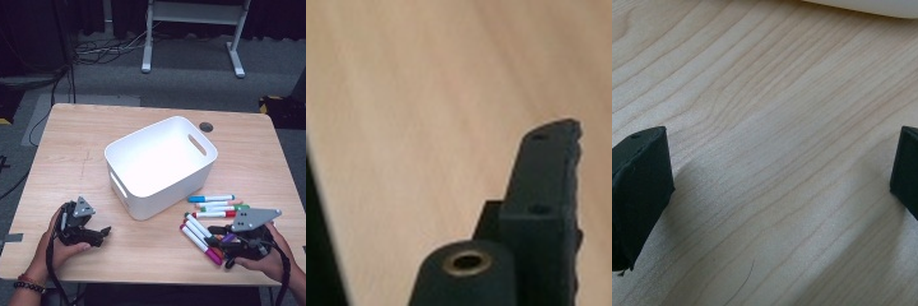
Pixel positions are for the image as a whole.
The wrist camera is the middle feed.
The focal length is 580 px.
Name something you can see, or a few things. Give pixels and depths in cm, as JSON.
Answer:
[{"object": "wooden table", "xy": [421, 35], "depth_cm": 25.8}]

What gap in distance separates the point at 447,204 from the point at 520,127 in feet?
0.134

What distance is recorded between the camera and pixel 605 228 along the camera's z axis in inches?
7.89

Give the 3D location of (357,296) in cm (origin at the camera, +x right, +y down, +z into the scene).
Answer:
(-3.2, 4.8, 20.8)

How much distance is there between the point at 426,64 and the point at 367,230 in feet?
0.243

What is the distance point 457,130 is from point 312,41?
8.2 centimetres

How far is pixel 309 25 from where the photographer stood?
27.3cm

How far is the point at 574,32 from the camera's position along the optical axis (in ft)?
0.799

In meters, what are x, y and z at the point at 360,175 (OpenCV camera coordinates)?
(-0.035, 0.008, 0.231)

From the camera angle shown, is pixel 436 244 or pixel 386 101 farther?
pixel 386 101

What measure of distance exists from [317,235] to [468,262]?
9.04 inches

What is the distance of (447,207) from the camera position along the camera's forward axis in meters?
0.217

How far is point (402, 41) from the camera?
0.848ft

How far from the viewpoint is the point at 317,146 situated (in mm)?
241

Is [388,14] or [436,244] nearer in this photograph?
[436,244]

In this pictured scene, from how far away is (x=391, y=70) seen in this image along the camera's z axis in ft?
0.827

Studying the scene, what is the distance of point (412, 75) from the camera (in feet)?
0.816
